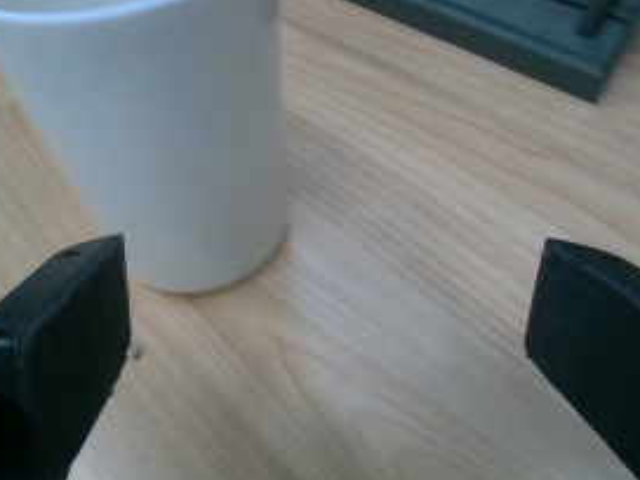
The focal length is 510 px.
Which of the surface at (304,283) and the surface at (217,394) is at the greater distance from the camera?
The surface at (304,283).

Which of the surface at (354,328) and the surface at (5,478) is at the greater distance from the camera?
The surface at (354,328).

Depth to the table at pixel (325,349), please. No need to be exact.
Approximately 16 cm.

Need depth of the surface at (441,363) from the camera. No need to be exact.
Approximately 16 cm.

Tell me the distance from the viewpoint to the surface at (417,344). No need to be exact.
Approximately 16 cm.

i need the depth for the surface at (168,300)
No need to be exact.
Approximately 17 cm.

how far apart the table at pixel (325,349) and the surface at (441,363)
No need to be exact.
Approximately 3 cm.

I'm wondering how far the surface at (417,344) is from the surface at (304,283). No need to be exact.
Approximately 4 cm.

